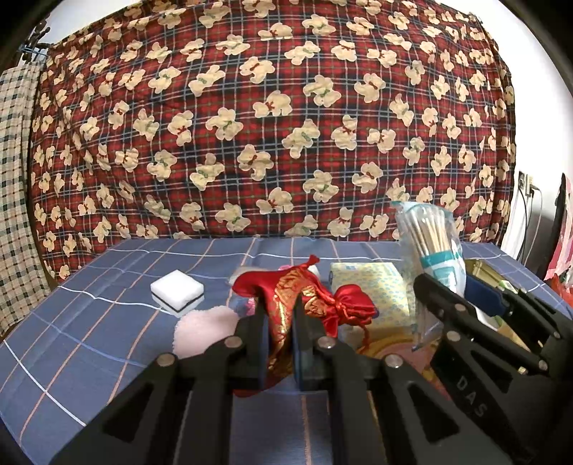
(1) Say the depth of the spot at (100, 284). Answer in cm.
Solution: 28.6
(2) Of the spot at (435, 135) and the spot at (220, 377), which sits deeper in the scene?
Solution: spot at (435, 135)
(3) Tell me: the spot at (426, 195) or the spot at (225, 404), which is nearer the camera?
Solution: spot at (225, 404)
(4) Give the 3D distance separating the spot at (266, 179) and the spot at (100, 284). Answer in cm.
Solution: 38.6
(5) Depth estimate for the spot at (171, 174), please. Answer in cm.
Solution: 41.9
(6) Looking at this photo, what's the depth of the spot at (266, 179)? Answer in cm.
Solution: 43.8
